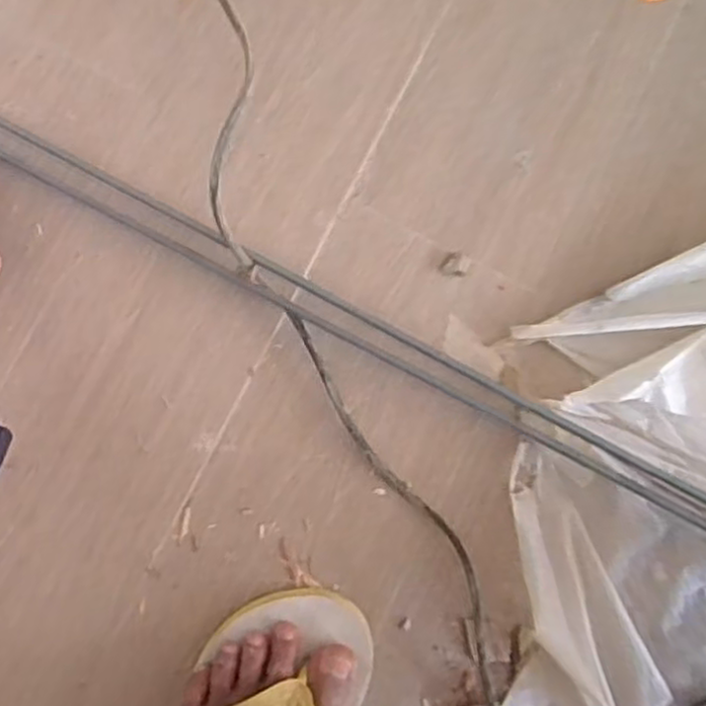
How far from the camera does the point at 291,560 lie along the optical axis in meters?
0.482

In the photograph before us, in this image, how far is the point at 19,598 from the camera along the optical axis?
471 mm

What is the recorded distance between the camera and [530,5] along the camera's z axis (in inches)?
20.17

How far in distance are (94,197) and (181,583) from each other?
266 millimetres

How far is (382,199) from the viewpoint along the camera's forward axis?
501 millimetres

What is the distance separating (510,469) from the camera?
0.488 m

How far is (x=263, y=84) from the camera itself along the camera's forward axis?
19.43 inches

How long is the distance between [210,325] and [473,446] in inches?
7.55

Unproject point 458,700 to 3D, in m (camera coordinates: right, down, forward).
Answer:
(0.063, 0.213, 0.480)

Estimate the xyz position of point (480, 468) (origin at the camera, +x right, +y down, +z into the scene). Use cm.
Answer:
(8.1, 7.4, 49.4)

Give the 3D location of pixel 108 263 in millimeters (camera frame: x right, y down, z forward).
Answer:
(-170, -63, 484)

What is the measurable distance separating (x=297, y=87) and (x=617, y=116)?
0.220m

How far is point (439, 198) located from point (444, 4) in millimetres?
145

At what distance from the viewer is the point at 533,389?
49.9 centimetres

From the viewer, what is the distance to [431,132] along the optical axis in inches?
19.98

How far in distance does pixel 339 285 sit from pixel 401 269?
0.044m

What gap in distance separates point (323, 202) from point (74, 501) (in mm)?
262

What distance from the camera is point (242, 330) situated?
0.488 meters
